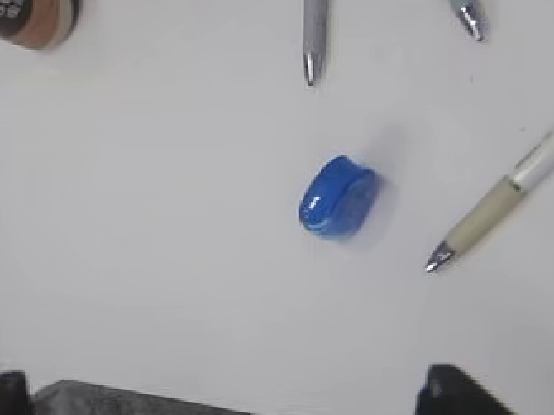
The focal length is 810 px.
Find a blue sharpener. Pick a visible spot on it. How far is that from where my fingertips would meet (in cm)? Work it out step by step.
Where the fingertips would meet: at (219, 391), depth ≈ 12.1 cm
Blue sharpener: at (339, 199), depth ≈ 38.3 cm
Ahead = object depth - fingertip depth = 38.3 - 12.1 = 26.2 cm
Right of the fingertips ≈ 5.4 cm
Down from the fingertips ≈ -3.6 cm
Distance = √(ahead² + right² + down²) = √(26.2² + 5.4² + (-3.6)²) = 27.0 cm
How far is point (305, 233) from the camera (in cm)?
43.0
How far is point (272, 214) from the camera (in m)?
0.442
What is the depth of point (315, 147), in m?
0.431
